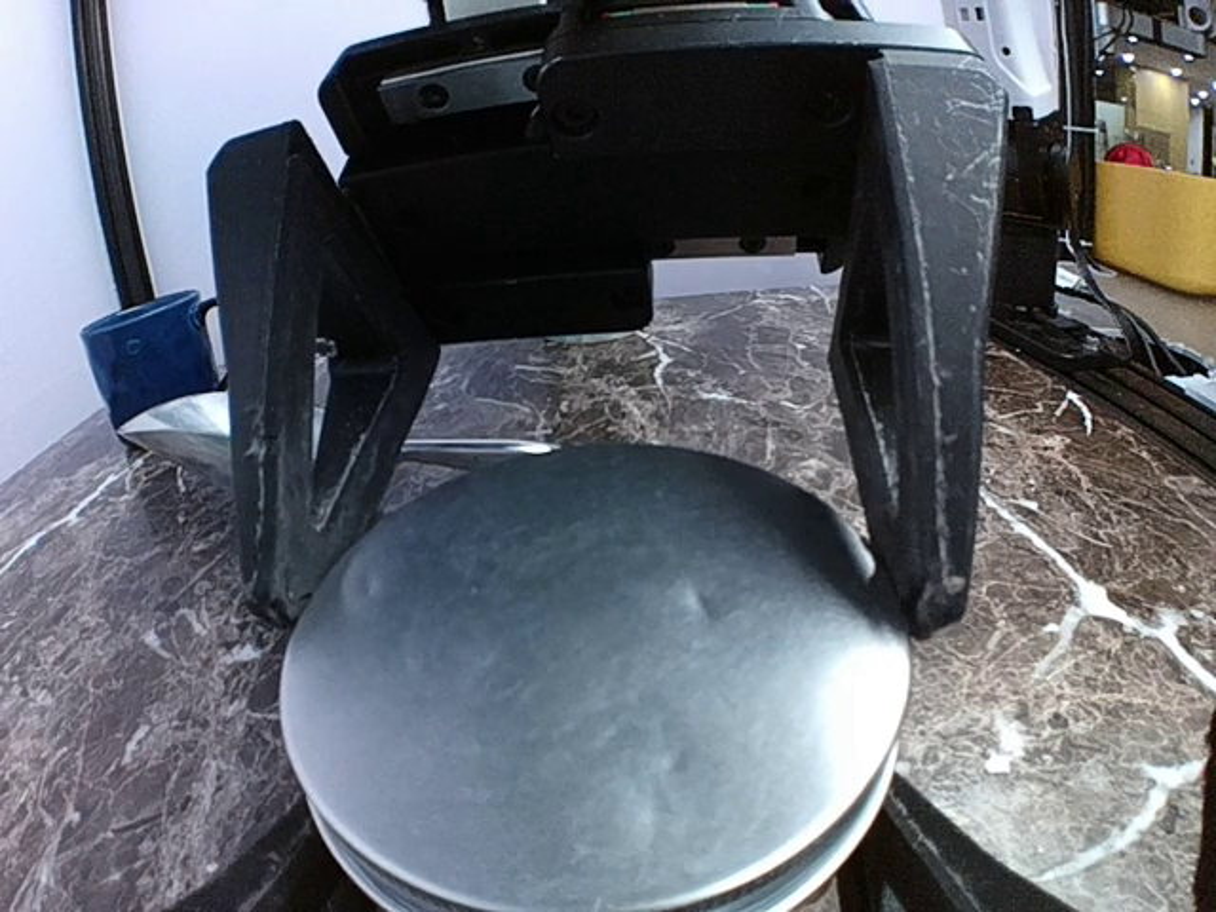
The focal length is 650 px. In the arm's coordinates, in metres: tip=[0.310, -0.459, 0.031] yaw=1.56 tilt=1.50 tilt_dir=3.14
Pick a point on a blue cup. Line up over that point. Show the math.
Blue cup: at (149, 350)
Going straight down, the gripper lands at: (609, 804)
Error right in the image ≈ -0.284 m
Error up in the image ≈ 0.274 m
Image right, in the arm's axes = (cos(yaw), sin(yaw)) = (cos(1.56), sin(1.56)) = (0.011, 1.000)
Image up, in the arm's axes = (-sin(yaw), cos(yaw)) = (-1.000, 0.011)
Move = error right * image right + error up * image up = -0.284 * (0.011, 1.000) + 0.274 * (-1.000, 0.011) = (-0.277, -0.281) m
Target = tip + move = (0.310, -0.459) + (-0.277, -0.281) = (0.033, -0.740) m
Length of the move = sqrt((-0.277)^2 + (-0.281)^2) = 0.395 m
Lined up before moving (within 0.02 m)? 0.395 >= 0.02, so no
